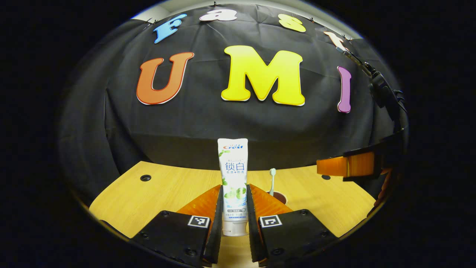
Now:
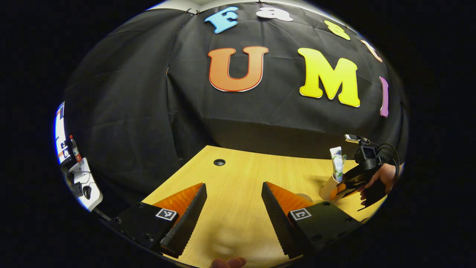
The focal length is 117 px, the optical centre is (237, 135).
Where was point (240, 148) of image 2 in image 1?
[166, 163]
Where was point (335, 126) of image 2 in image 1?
[270, 132]
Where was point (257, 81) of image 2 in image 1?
[176, 90]
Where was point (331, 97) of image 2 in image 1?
[262, 98]
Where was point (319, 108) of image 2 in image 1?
[246, 112]
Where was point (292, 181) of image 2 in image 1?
hidden
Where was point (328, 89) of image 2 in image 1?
[257, 89]
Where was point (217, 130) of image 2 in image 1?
[143, 146]
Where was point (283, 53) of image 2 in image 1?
[210, 56]
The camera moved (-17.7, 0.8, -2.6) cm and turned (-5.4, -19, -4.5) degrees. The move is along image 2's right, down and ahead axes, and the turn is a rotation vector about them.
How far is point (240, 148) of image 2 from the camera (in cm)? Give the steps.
In image 1: (166, 163)
Lens distortion: too large to triangulate
Estimated depth ≈ 55.8 cm
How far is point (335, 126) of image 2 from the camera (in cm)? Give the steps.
In image 1: (270, 132)
Lens distortion: too large to triangulate
Estimated depth ≈ 39.5 cm
